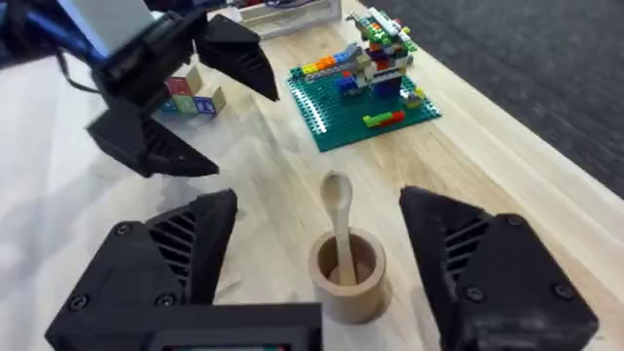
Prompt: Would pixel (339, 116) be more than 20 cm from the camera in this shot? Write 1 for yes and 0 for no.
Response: 1

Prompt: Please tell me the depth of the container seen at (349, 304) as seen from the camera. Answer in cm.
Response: About 25.9 cm.

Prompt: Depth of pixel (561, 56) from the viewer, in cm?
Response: About 192.1 cm.

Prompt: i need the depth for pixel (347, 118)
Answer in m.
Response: About 0.450 m.

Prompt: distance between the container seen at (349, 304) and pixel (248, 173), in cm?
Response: About 20.8 cm.

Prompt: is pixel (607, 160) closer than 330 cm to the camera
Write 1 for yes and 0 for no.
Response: 1

